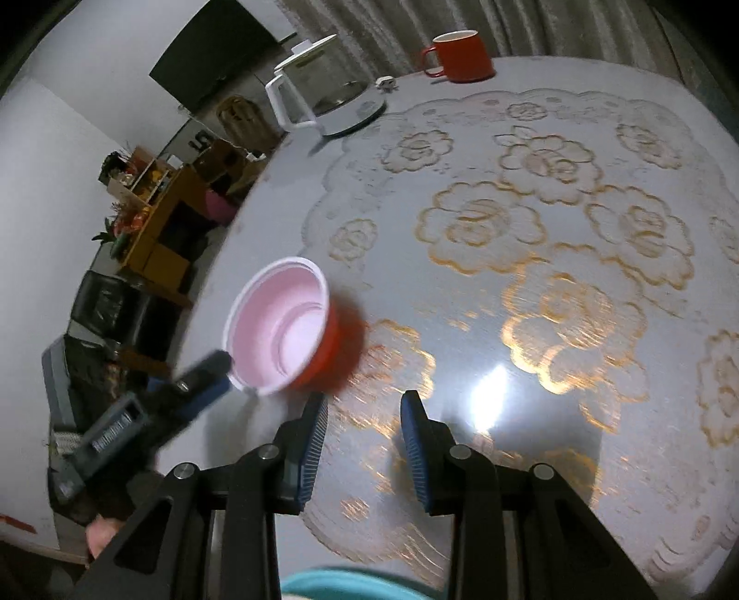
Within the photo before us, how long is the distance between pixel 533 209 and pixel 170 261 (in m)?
2.728

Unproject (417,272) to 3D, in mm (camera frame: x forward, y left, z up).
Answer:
(231, -45, 42)

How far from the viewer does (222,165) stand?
1923 mm

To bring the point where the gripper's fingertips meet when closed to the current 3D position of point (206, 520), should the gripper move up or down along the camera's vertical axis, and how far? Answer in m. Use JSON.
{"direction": "down", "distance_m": 0.019}

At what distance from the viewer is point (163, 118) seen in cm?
153.1

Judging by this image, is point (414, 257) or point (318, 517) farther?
point (414, 257)

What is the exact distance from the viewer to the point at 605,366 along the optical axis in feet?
0.433

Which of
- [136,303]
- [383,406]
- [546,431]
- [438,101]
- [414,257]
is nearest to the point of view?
[546,431]

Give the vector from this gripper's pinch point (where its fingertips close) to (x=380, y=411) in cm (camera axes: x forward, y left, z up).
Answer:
(7.0, -1.2, -2.8)

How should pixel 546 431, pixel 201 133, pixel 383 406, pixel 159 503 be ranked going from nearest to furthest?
pixel 159 503, pixel 546 431, pixel 383 406, pixel 201 133

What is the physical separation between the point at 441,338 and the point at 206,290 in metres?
0.380

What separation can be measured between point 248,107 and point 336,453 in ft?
7.295

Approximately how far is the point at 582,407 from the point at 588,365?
0.090 feet

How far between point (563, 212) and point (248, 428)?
35.3 cm

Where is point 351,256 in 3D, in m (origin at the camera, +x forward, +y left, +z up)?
(0.275, 0.011, 0.065)

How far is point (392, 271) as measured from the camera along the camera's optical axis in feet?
0.798

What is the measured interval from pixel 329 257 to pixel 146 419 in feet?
0.751

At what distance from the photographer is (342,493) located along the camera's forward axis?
18.6 centimetres

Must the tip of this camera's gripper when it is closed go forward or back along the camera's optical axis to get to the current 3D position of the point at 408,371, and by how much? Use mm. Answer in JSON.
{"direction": "forward", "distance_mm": 72}

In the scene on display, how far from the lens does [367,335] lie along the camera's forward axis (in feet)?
0.755

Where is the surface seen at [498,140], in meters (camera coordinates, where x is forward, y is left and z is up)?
(0.244, -0.153, 0.206)

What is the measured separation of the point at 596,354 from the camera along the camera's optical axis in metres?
0.138

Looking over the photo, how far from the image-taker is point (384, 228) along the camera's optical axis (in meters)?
0.269

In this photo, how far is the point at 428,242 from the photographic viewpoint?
237 mm

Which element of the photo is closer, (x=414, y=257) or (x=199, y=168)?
(x=414, y=257)

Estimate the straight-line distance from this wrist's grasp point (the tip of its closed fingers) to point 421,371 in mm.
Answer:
79

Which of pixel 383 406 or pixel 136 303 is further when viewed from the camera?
pixel 136 303
